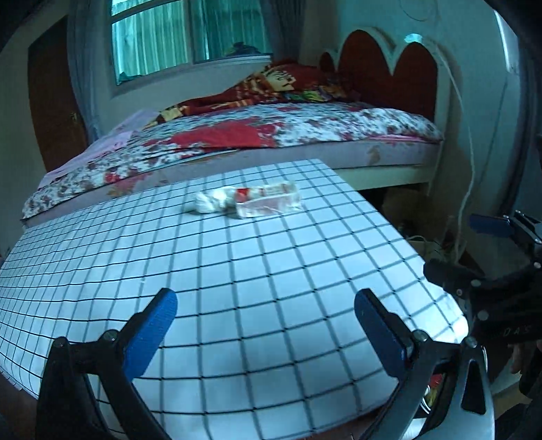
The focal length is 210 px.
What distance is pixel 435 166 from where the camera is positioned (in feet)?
2.529

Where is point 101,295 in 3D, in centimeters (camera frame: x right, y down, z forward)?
(-25.3, 11.1, 22.9)

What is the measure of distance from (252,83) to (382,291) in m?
1.653

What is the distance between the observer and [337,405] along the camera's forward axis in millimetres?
123

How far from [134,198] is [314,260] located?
1.537 ft

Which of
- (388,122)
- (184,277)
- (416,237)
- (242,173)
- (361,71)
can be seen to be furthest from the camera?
(361,71)

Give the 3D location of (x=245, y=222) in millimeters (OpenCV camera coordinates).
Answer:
(-42, 3, 347)

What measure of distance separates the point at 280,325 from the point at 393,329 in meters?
0.151

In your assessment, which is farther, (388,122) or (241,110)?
(241,110)

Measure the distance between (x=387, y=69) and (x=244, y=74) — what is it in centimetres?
125.5

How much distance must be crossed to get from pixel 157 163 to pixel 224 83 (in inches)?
59.49

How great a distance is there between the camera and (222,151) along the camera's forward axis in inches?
22.00

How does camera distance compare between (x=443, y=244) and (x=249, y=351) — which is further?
(x=443, y=244)

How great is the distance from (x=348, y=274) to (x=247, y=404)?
18.5 cm

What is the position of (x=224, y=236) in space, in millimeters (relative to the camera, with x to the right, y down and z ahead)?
(-71, 25, 322)

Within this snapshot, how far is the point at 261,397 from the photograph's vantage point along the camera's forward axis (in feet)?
0.449

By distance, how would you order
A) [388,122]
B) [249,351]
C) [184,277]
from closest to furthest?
[249,351] < [184,277] < [388,122]

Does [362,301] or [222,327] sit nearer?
[362,301]

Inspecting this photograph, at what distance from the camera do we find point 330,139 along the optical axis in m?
0.597

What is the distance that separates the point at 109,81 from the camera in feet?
4.081

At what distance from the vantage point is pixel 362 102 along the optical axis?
115.4 cm

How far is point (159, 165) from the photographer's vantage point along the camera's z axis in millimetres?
533

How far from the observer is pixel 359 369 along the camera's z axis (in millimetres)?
147
